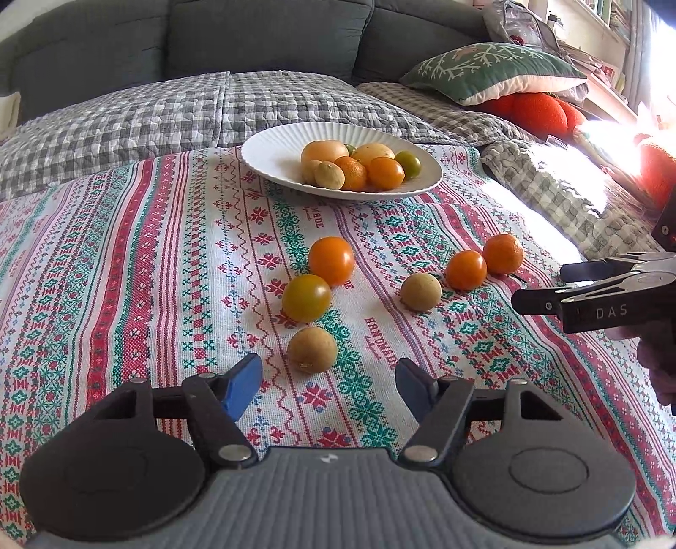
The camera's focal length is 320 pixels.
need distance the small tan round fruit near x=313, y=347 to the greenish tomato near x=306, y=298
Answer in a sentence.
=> Taking depth into account, the small tan round fruit near x=313, y=347 and the greenish tomato near x=306, y=298 are 3.5 cm apart.
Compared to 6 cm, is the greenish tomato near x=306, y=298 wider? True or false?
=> false
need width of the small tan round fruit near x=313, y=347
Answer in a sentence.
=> The small tan round fruit near x=313, y=347 is approximately 2.6 cm in width.
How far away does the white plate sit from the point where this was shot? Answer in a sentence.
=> The white plate is at a depth of 32.5 cm.
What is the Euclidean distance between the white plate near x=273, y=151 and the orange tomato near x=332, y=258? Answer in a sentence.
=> The vector from the white plate near x=273, y=151 to the orange tomato near x=332, y=258 has a length of 18.7 cm.
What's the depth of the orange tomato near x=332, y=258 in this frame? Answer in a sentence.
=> Relative to the camera, the orange tomato near x=332, y=258 sits at a depth of 21.0 cm.
